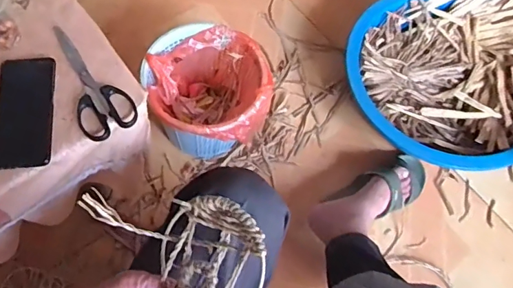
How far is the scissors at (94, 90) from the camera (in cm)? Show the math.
Edge pixels: (53, 28), (138, 114)
True size parallel to the image plane ≈ 16.9 cm
Size in pixels = sqrt((138 - 53)^2 + (114 - 28)^2) = 121 px
Focal length ≈ 460 px
Distance from the camera = focal length * true size / size in pixels = 460 * 16.9 / 121 = 64.2 cm
